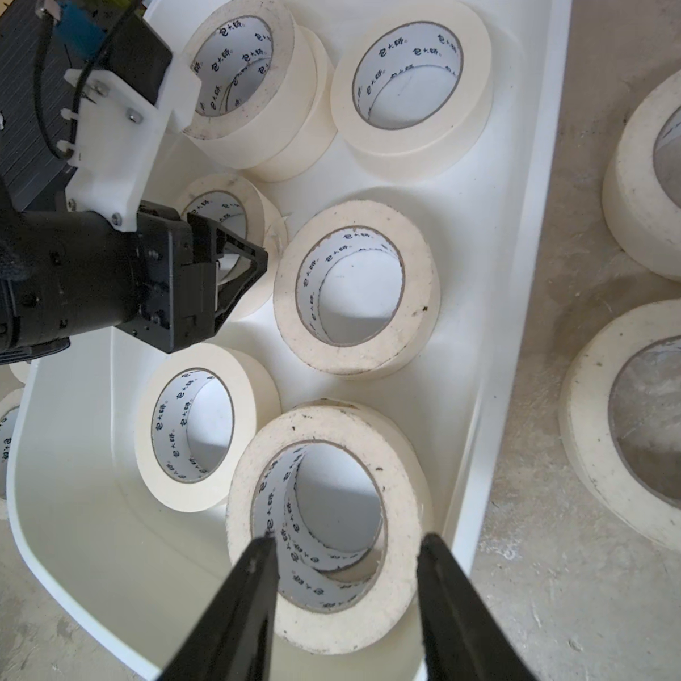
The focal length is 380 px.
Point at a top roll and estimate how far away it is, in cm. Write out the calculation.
Pixel: (429, 38)
Edge pixels: (331, 106), (491, 79)
Span in pixels = sqrt((491 - 331)^2 + (106 - 79)^2) = 162 px
Physical span ≈ 11.4 cm
Distance from the camera = focal length * physical span / span in pixels = 380 * 11.4 / 162 = 26.7 cm
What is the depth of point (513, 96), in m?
0.277
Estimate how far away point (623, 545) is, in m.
0.215
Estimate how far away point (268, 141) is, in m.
0.293
